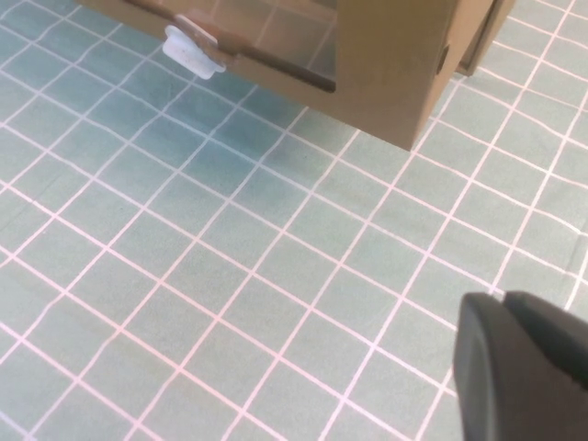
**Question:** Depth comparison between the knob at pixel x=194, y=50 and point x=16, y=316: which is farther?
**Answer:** Point x=16, y=316.

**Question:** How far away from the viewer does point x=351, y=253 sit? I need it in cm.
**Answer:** Around 39.5 centimetres.

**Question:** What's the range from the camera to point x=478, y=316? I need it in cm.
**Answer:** Around 10.0 centimetres.

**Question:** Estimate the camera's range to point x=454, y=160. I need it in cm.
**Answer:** Around 44.1 centimetres.

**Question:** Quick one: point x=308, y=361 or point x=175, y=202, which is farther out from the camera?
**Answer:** Point x=175, y=202.

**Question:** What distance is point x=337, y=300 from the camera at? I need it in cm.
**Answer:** Around 37.6 centimetres.

